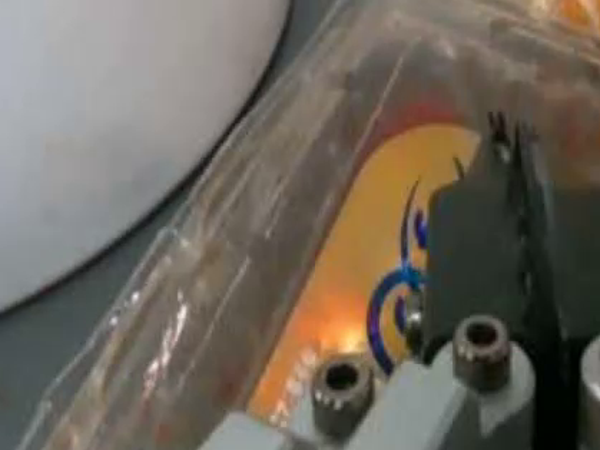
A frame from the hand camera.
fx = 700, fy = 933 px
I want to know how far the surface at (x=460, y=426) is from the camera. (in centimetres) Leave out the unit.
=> 8
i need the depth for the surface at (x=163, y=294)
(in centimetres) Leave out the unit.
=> 19
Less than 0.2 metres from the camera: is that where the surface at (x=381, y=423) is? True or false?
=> True.
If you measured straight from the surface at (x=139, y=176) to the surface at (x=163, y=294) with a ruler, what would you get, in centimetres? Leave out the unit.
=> 3
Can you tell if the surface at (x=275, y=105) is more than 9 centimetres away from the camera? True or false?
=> True.
